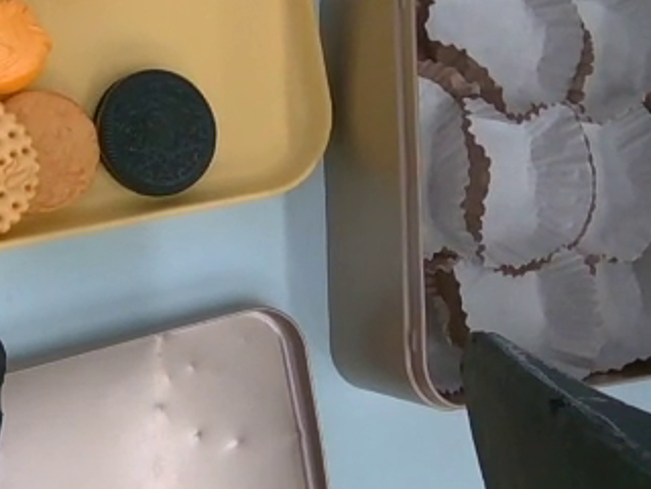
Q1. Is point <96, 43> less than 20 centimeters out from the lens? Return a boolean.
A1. False

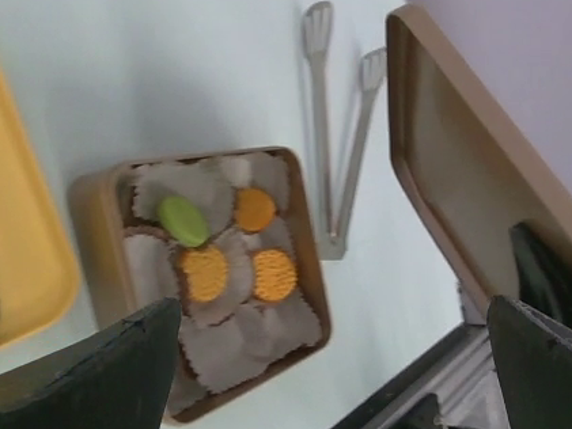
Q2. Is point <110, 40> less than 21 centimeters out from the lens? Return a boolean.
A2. False

